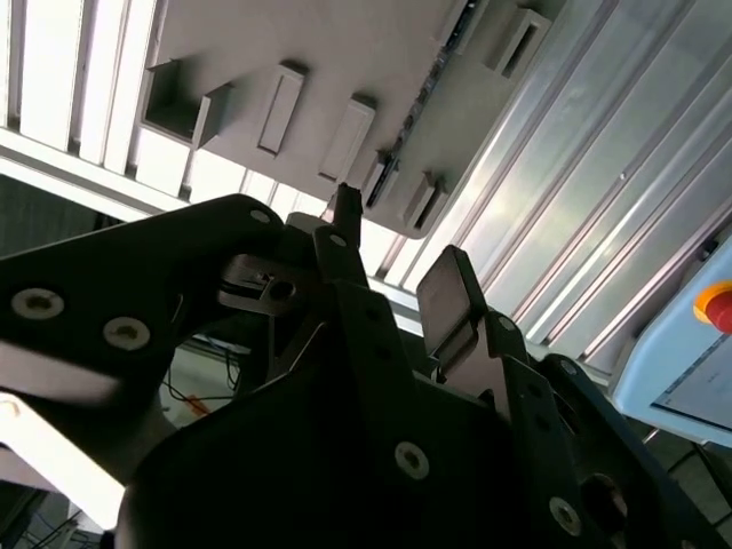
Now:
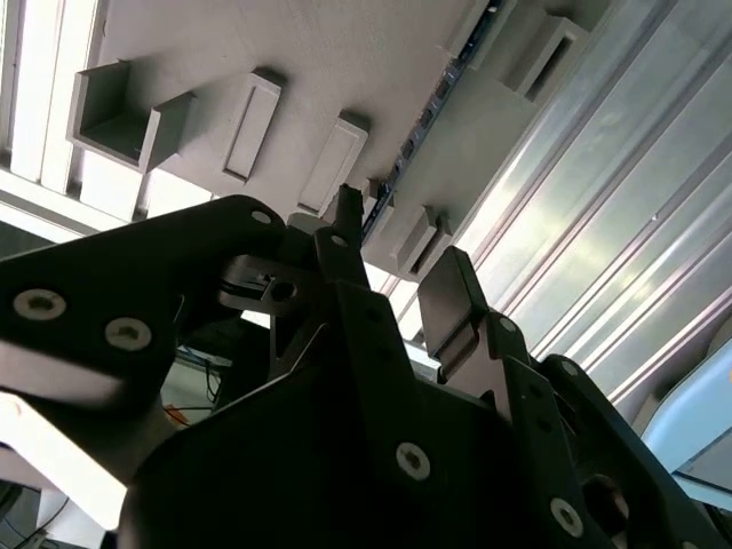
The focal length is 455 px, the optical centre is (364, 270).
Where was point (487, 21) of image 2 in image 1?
[468, 14]
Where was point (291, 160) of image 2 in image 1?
[312, 137]
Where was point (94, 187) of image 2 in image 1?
[150, 166]
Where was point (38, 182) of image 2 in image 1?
[101, 165]
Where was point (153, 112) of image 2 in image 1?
[205, 99]
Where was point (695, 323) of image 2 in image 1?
[665, 269]
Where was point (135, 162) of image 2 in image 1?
[190, 141]
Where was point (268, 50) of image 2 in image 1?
[292, 45]
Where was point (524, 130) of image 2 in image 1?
[505, 104]
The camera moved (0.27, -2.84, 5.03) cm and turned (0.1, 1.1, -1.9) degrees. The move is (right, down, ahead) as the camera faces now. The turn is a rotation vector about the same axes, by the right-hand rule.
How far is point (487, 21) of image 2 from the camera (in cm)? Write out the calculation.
Match in image 1: (468, 14)
Lens distortion: small
With the camera's turn undone = (468, 14) rotated by (-0.1, -1.1, 1.9) degrees = (467, 20)
Disparity in x = 467 - 487 = -20 px
Pixels from centre = 467 - 364 = 103 px
Depth = (focal length · move right - pixels from centre · move ahead) / disparity = (455 · 0.27 - 103 · 5.03) / (-20) = (122.85 - 518.09) / (-20) = -395.24 / (-20) = 19.8 cm
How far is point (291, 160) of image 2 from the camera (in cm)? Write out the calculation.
Match in image 1: (312, 137)
Lens distortion: small
With the camera's turn undone = (312, 137) rotated by (-0.1, -1.1, 1.9) degrees = (308, 136)
Disparity in y = 136 - 160 = -24 px
Pixels from centre = 136 - 270 = -134 px
Depth = (focal length · move down - pixels from centre · move ahead) / disparity = (455 · (-2.84) - (-134) · 5.03) / (-24) = (-1292.2 - (-674.02)) / (-24) = -618.18 / (-24) = 25.8 cm
